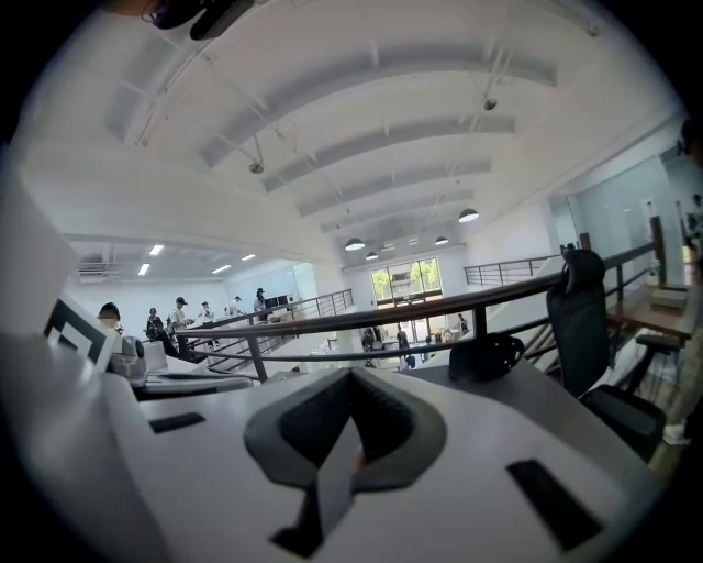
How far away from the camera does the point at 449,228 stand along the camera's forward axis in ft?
19.439

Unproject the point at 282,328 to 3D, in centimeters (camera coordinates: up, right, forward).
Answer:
(-25.7, -41.8, 93.8)

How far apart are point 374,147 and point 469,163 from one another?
286.6 cm

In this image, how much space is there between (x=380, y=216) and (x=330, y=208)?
1.708 meters

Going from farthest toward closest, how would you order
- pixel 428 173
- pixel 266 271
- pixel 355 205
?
1. pixel 266 271
2. pixel 355 205
3. pixel 428 173

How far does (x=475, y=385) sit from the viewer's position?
0.446 meters

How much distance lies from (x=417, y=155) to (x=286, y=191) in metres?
3.302

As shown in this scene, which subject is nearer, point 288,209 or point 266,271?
point 288,209

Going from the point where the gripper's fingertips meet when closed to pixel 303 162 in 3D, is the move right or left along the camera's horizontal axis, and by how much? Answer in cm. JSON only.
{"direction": "left", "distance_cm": 99.6}

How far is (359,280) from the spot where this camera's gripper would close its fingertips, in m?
7.057

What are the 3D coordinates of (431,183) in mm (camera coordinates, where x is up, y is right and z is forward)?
(2893, 2219, 4017)

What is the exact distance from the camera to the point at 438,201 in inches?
187.33

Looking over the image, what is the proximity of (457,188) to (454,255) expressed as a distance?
2665 mm

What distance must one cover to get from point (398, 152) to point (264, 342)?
5.005 meters

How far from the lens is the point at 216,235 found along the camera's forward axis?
2.219m

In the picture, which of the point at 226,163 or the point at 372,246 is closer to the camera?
the point at 226,163

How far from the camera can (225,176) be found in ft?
7.481

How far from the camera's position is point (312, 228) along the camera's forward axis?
553.6cm

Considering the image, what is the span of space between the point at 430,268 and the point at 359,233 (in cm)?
318.5

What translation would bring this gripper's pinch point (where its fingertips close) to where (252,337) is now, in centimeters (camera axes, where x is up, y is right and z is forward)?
(-30.8, -69.5, 92.6)

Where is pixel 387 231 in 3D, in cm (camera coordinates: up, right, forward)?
(212.4, 136.2, 630.7)

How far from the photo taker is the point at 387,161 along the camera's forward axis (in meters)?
3.299

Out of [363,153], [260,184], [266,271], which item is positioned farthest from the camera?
[266,271]

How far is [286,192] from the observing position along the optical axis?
3745 millimetres

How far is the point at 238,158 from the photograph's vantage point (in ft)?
7.106

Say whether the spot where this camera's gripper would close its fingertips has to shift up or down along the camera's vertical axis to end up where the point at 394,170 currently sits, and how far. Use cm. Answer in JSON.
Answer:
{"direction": "up", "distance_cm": 298.1}

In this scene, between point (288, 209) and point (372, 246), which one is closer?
point (288, 209)
